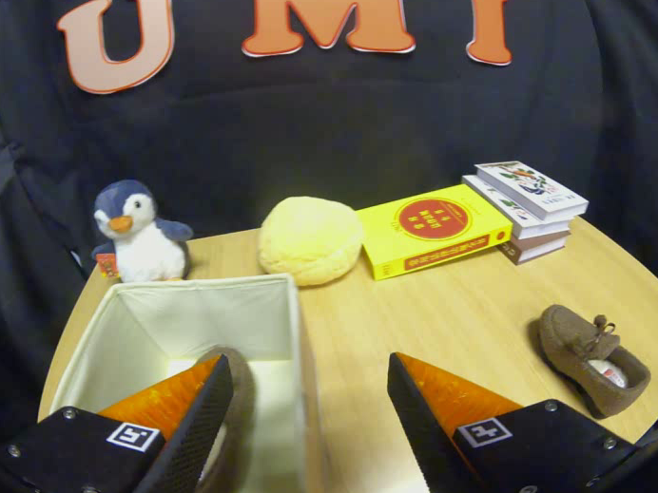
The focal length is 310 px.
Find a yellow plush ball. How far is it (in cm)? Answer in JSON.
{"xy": [309, 239], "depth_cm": 42.3}
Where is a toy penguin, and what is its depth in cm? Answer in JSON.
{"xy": [138, 234], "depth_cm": 41.8}
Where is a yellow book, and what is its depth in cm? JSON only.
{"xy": [433, 230], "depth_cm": 49.6}
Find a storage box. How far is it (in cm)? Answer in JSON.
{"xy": [187, 327], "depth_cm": 30.9}
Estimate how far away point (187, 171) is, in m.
0.65
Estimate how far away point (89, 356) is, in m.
0.21
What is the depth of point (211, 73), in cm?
51.8
